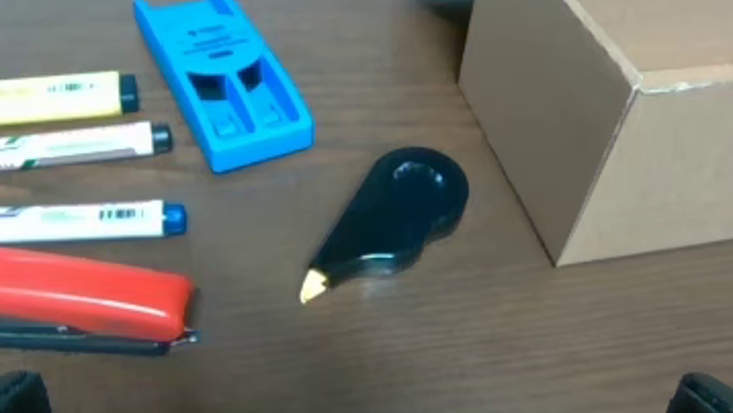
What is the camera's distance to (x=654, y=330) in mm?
276

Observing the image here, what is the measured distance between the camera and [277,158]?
32.7cm

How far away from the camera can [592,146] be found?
0.250 m

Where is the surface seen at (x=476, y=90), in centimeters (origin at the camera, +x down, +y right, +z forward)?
(-6.2, 5.8, 35.2)

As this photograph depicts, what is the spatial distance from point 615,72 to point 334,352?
0.474ft

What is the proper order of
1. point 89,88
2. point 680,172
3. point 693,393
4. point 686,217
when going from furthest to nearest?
1. point 89,88
2. point 686,217
3. point 680,172
4. point 693,393

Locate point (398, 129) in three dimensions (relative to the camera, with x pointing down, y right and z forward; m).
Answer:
(-0.041, 0.017, 0.349)

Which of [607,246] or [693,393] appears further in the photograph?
[607,246]

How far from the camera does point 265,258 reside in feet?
0.933

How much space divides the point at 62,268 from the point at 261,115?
0.430 feet

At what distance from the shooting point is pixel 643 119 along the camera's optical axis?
23.1 centimetres

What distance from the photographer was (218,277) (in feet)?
0.908

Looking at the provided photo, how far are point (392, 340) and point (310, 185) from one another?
0.090m

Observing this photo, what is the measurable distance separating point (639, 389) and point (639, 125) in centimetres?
10.1

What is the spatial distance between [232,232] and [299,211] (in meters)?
0.032

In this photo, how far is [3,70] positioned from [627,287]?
0.338 m

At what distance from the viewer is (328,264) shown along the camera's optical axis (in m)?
0.272

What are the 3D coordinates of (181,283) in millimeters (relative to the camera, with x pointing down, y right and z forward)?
(28, -67, 241)

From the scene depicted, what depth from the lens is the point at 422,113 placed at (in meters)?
0.360

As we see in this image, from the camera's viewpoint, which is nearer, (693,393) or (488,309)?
(693,393)

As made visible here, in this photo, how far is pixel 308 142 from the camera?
0.327 m

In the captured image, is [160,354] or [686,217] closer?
[160,354]

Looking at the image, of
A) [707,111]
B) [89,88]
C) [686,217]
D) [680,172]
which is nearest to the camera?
[707,111]
